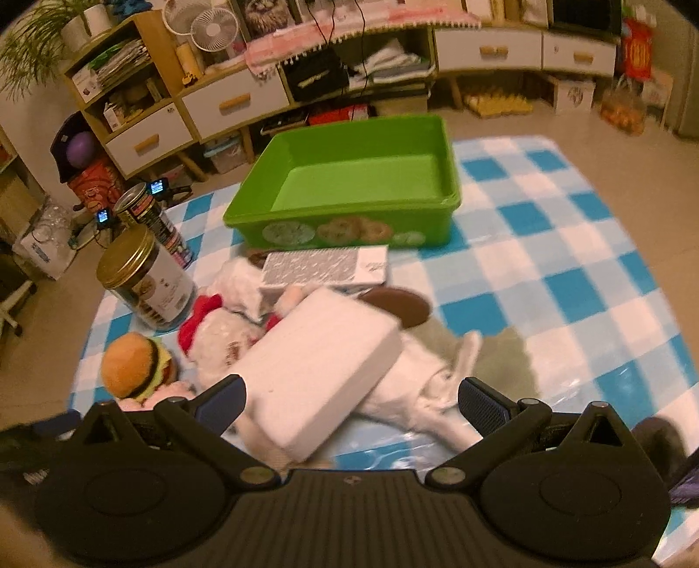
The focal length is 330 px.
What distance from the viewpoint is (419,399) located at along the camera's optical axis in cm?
19.9

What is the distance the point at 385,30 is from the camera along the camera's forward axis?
79.5 centimetres

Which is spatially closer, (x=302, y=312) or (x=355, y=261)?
(x=302, y=312)

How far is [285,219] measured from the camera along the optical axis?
12.46 inches

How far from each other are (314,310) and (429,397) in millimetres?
93

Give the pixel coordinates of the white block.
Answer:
(319, 372)

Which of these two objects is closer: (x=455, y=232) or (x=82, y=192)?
(x=455, y=232)

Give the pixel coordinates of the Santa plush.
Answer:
[227,337]

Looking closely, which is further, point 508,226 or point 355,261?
point 508,226

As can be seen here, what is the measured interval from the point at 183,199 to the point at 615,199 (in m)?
1.55

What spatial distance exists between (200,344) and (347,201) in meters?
0.26

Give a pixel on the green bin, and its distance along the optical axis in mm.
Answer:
(446,149), 324 mm

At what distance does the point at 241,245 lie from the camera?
39.4 cm

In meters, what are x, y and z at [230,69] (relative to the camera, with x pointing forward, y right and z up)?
(0.839, -0.413, 0.796)

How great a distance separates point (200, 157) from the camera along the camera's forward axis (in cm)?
113.1

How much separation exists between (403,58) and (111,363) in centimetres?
120.3

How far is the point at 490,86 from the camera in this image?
3.583 ft

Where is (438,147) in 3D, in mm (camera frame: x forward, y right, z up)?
(402, 120, 215)

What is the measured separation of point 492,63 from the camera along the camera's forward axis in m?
0.88

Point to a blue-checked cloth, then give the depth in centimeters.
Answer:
(568, 245), 28.8 centimeters

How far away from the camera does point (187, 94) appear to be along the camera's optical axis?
85.4cm
